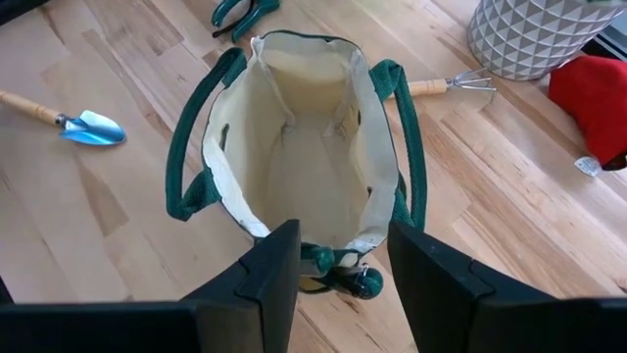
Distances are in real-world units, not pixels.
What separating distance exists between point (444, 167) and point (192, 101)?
28.9 cm

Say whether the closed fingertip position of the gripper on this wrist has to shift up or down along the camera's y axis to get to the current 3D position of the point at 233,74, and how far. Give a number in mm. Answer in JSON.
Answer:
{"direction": "up", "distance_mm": 97}

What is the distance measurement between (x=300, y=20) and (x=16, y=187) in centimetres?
41.2

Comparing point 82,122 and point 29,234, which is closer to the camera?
point 29,234

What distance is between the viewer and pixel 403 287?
92 mm

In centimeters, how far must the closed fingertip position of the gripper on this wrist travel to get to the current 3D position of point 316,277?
8.3

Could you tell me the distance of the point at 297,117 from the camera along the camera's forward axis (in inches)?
15.08

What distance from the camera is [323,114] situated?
1.248ft

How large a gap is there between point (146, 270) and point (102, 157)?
0.151m

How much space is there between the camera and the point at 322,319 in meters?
0.328

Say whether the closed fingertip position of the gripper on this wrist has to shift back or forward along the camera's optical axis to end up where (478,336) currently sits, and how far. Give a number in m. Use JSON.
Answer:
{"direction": "back", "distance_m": 0.052}

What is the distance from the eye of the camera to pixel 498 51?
392 mm

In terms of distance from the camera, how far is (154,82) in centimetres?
41.5

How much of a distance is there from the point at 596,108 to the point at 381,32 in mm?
278

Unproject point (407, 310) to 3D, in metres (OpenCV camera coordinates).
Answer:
(0.025, 0.037, 0.089)

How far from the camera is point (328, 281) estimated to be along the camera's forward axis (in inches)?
7.19

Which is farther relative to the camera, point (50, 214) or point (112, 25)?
point (112, 25)

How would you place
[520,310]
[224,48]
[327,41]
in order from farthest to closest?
[224,48]
[327,41]
[520,310]

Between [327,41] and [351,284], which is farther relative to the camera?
[327,41]

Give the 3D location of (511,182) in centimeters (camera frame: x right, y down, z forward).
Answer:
(23.2, 0.7, 37.8)

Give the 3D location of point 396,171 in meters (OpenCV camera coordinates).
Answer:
(0.057, -0.005, 0.232)

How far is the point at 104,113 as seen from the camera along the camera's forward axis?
0.399 meters

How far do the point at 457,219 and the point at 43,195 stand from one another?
47.9 cm

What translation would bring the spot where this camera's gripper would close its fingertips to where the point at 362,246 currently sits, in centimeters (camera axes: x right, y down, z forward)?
(1.9, 2.7, 10.1)

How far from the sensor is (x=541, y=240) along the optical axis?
1.170 ft

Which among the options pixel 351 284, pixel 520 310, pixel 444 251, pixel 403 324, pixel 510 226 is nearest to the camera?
pixel 520 310

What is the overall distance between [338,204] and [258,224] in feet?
0.540
